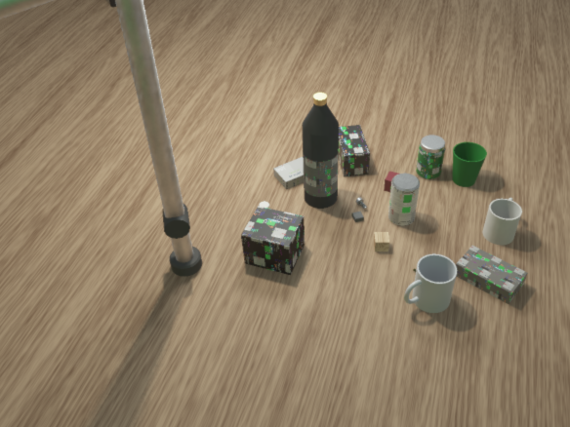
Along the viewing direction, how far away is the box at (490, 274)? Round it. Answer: approx. 1.3 m
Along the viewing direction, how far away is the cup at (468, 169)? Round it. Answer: approx. 1.5 m
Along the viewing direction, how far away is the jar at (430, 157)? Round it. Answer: approx. 1.5 m
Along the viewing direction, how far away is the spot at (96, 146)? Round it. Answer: approx. 1.8 m
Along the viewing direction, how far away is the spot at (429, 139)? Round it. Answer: approx. 1.5 m
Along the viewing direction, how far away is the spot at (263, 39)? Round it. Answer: approx. 2.2 m
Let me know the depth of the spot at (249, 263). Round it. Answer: approx. 1.4 m
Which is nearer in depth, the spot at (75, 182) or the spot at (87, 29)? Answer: the spot at (75, 182)
